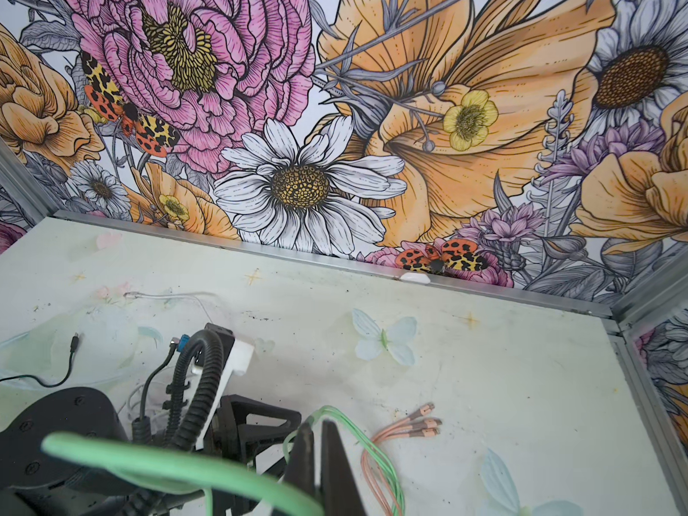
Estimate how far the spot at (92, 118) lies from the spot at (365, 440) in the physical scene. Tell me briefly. ~25.3 in
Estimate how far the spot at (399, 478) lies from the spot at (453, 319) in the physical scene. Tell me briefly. ~9.3 in
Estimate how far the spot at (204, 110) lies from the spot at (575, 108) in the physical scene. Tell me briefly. ~18.7 in
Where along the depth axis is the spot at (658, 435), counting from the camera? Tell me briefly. Maybe 16.1 in.
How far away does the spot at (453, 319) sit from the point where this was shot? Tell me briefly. The spot at (453, 319) sits about 19.2 in away.
